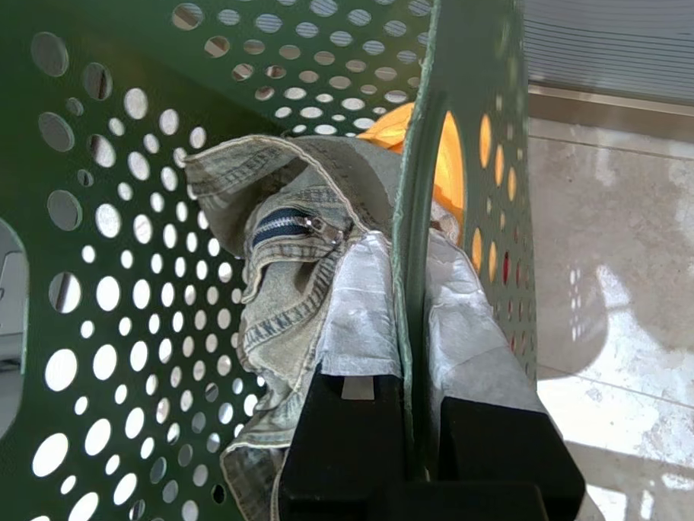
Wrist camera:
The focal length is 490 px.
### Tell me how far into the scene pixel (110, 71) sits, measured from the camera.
9.3 in

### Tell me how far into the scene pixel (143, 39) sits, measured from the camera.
9.4 in

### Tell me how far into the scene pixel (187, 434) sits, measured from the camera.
11.0 in

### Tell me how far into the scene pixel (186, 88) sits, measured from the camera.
10.6 in

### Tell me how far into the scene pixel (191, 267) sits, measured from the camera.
11.4 in

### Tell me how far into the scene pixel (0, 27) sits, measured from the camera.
7.6 in

